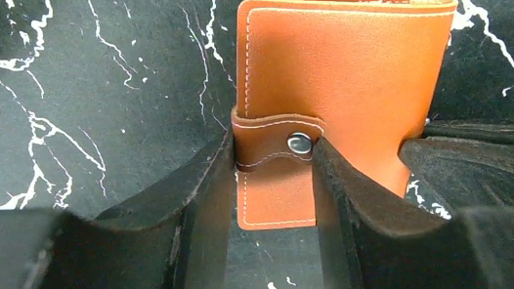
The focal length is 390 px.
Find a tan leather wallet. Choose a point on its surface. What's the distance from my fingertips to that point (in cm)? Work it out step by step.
Where the fingertips would meet: pixel (273, 144), depth ≈ 14.9 cm
Tan leather wallet: pixel (340, 67), depth ≈ 13.4 cm
Ahead = object depth - fingertip depth = 13.4 - 14.9 = -1.5 cm
Right of the fingertips ≈ 2.4 cm
Down from the fingertips ≈ -2.9 cm
Straight-line distance = √(ahead² + right² + down²) = √((-1.5)² + 2.4² + (-2.9)²) = 4.1 cm
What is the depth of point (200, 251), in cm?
8.7
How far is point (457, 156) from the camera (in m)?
0.134
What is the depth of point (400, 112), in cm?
14.8
